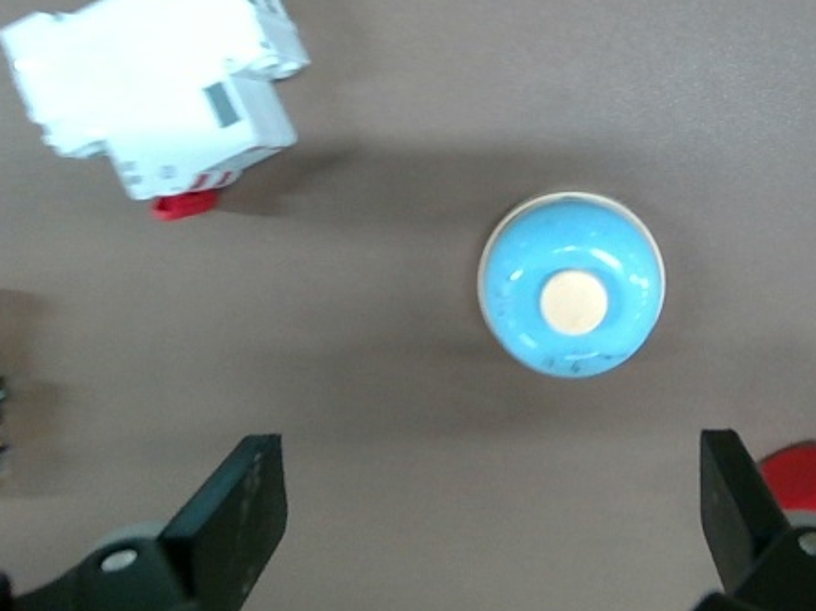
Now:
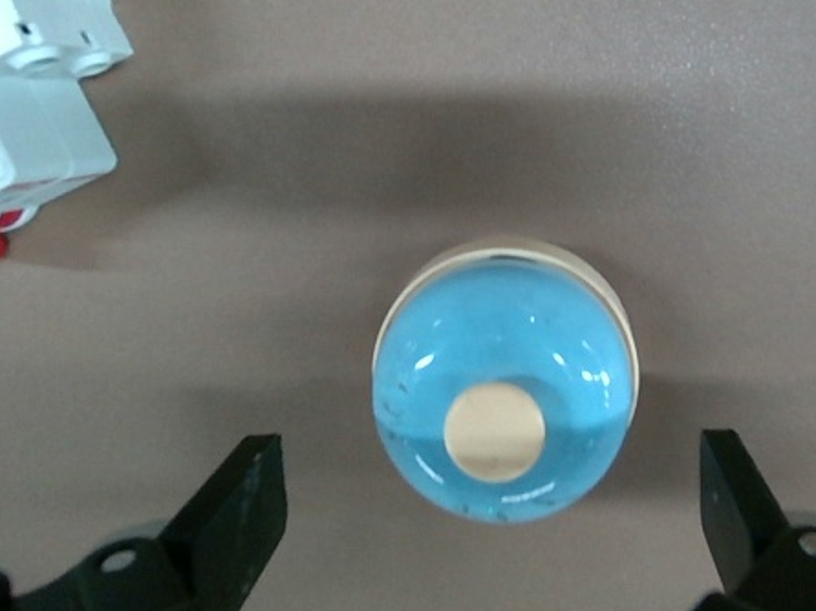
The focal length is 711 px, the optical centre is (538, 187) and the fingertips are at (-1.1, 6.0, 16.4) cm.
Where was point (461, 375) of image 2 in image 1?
[549, 267]
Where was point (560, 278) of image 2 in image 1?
[615, 212]
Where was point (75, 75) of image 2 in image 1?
[272, 78]
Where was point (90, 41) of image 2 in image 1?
[287, 53]
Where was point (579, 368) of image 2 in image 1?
[628, 271]
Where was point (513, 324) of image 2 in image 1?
[584, 235]
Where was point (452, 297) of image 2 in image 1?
[540, 219]
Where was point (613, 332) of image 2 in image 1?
[651, 254]
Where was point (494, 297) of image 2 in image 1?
[569, 219]
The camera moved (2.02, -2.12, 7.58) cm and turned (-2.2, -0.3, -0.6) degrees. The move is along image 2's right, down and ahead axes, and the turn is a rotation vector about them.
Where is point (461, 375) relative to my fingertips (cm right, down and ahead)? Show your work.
In image 1: (549, 267)
Lens distortion: small
With the camera's turn undone = (549, 267) rotated by (2.2, 0.3, 0.6) degrees = (552, 240)
Disparity in y = 240 − 375 = -135 px
Pixels from centre = 240 − 187 = 53 px
Depth = (focal length × move down − pixels from centre × move ahead) ÷ disparity = (711 × (-2.12) − 53 × 7.58) ÷ (-135) = (-1507.32 − 401.74) ÷ (-135) = -1909.06 ÷ (-135) = 14.1 cm
Right of the camera = (x − centre x) × depth ÷ focal length = (461 − 538) × 14.1 ÷ 711 = -1.5 cm
Down from the camera = (y − centre y) × depth ÷ focal length = (375 − 187) × 14.1 ÷ 711 = 3.7 cm
Offset = (right, down, depth) − fingertips = (-1.5, 3.7, 14.1) − (-1.1, 6.0, 16.4) = (-0.4, -2.3, -2.3) cm
Between the fingers? no
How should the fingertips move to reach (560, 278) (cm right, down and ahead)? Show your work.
In image 1: (615, 212)
Lens distortion: small
With the camera's turn undone = (615, 212) rotated by (2.2, 0.3, 0.6) degrees = (619, 186)
Disparity in y = 186 − 278 = -92 px
Pixels from centre = 186 − 187 = -1 px
Depth = (focal length × move down − pixels from centre × move ahead) ÷ disparity = (711 × (-2.12) − (-1) × 7.58) ÷ (-92) = (-1507.32 − (-7.58)) ÷ (-92) = -1499.74 ÷ (-92) = 16.3 cm
Right of the camera = (x − centre x) × depth ÷ focal length = (560 − 538) × 16.3 ÷ 711 = 0.5 cm
Down from the camera = (y − centre y) × depth ÷ focal length = (278 − 187) × 16.3 ÷ 711 = 2.1 cm
Offset = (right, down, depth) − fingertips = (0.5, 2.1, 16.3) − (-1.1, 6.0, 16.4) = (1.6, -3.9, -0.1) cm
Between the fingers? no
